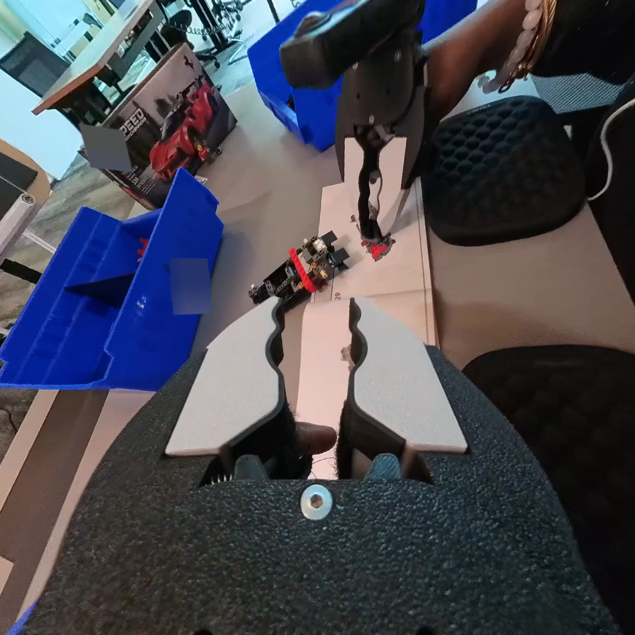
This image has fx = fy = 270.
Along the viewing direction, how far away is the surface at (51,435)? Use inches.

~15.3 in

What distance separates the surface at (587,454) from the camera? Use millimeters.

~153 mm

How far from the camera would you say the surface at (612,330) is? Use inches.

~7.4 in

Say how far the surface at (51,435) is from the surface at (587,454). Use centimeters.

~60.0 cm

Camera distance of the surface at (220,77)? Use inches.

~111.3 in

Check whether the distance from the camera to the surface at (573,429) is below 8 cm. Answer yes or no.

no

